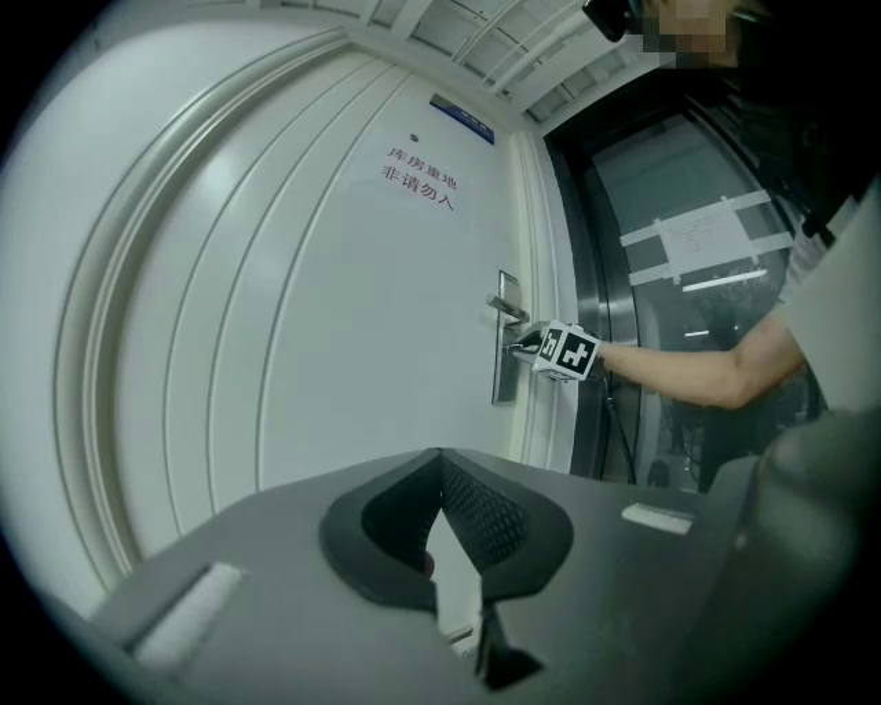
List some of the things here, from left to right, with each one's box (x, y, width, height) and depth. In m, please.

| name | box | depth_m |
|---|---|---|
| white paper sheet | [340, 129, 136, 101] | 0.409 |
| metal door handle | [486, 295, 44, 29] | 0.412 |
| black and white marker cube | [533, 321, 67, 60] | 0.274 |

